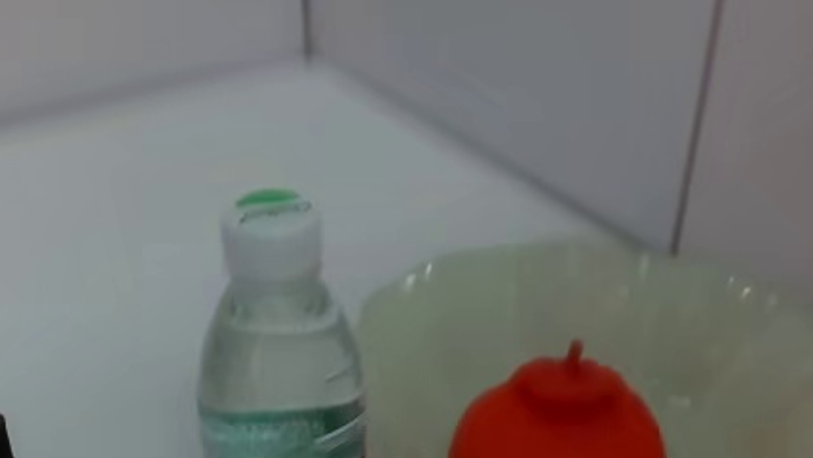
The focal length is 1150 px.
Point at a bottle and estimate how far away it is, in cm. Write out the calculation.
Position in the image: (283, 419)
Edges: (200, 415), (363, 415)
Size in pixels = 363 - 200 = 163 px
Actual size ≈ 5.7 cm
Depth = focal length * actual size / size in pixels = 1150 * 5.7 / 163 = 40.2 cm
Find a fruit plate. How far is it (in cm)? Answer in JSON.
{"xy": [747, 384], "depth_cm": 51.8}
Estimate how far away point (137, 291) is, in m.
0.659
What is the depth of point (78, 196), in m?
0.757
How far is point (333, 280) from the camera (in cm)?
66.0
